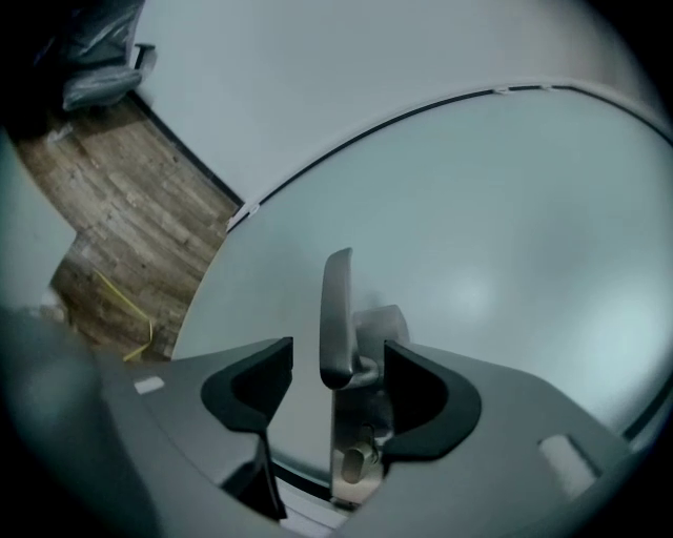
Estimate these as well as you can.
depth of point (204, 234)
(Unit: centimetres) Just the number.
75.9
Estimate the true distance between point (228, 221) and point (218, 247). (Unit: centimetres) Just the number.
19.9
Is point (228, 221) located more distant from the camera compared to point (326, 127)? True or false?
true
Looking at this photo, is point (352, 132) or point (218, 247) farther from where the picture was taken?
point (218, 247)
